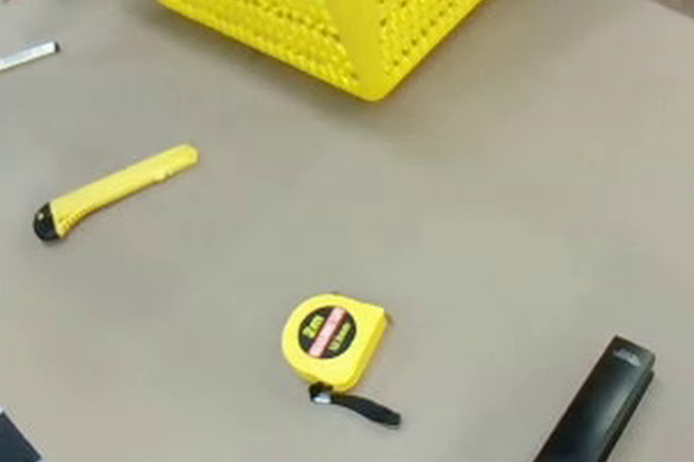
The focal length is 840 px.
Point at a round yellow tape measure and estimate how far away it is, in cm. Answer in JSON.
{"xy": [334, 332], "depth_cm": 53.0}
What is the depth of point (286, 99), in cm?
67.3
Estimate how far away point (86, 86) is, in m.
0.738
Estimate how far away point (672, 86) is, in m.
0.604
